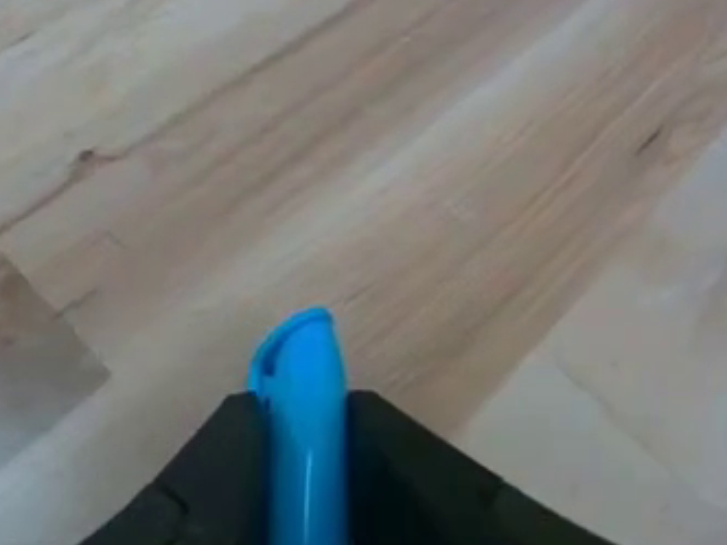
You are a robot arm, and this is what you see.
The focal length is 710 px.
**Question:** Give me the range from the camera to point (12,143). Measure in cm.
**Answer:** 11.6

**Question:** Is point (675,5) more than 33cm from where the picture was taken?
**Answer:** No

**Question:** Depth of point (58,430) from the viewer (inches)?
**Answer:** 3.8

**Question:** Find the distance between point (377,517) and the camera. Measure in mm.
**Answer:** 86

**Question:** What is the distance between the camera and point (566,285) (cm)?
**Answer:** 13.8

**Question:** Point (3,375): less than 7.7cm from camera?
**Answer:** No

